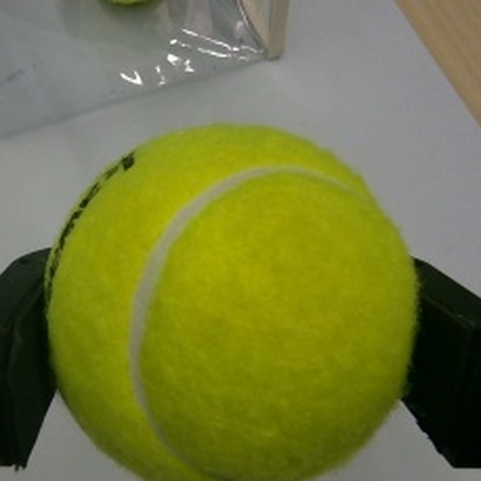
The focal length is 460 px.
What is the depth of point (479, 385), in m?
0.070
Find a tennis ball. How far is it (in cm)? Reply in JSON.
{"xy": [232, 278], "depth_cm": 6.0}
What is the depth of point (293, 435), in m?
0.061
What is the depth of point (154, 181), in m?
0.068
